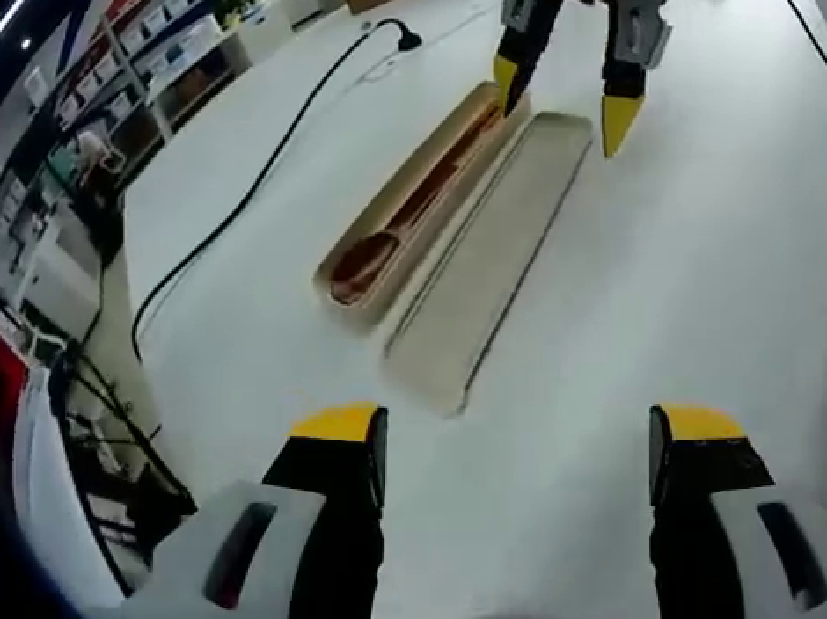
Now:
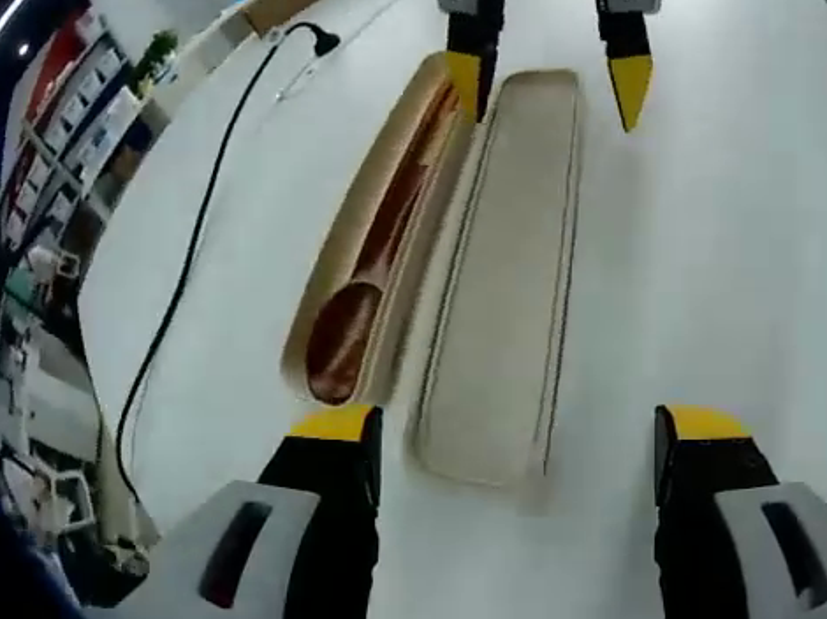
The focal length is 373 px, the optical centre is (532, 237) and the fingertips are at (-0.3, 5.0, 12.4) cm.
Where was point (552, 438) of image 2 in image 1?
[481, 373]
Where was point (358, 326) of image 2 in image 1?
[378, 260]
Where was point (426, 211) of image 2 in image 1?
[448, 198]
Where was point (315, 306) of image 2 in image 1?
[350, 243]
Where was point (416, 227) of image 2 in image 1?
[437, 207]
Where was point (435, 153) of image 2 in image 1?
[467, 158]
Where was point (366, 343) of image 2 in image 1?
[379, 272]
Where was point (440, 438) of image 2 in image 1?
[406, 356]
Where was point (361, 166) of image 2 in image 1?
[412, 154]
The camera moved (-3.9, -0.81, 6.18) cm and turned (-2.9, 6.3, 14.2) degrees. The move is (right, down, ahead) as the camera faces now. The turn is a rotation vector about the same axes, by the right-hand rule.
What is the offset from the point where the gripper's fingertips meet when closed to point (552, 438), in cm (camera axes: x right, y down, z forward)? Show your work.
Same point in image 1: (481, 373)
Lens distortion: large, but it has little effect on this depth
Without the rotation = (481, 373) rotated by (2.9, -6.3, -14.2) degrees = (473, 367)
Disparity in x = 473 - 552 = -79 px
Pixels from centre = 473 - 532 = -59 px
Depth = (focal length × move right - pixels from centre × move ahead) / disparity = (373 × (-3.9) - (-59) × 6.18) / (-79) = (-1454.7 - (-364.62)) / (-79) = -1090.08 / (-79) = 13.8 cm
Right of the camera ≈ 0.9 cm
Down from the camera ≈ 8.3 cm
From the fingertips = (right, down, depth) - fingertips = (0.9, 8.3, 13.8) - (-0.3, 5.0, 12.4) = (1.2, 3.3, 1.4) cm
Between the fingers? no
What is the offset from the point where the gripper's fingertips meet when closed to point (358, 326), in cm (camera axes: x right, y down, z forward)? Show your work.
Same point in image 1: (378, 260)
Lens distortion: too large to triangulate
Depth ≈ 15.0 cm
Right of the camera ≈ -7.8 cm
Down from the camera ≈ 3.9 cm
From the fingertips = (right, down, depth) - fingertips = (-7.8, 3.9, 15.0) - (-0.3, 5.0, 12.4) = (-7.5, -1.1, 2.6) cm
Between the fingers? no
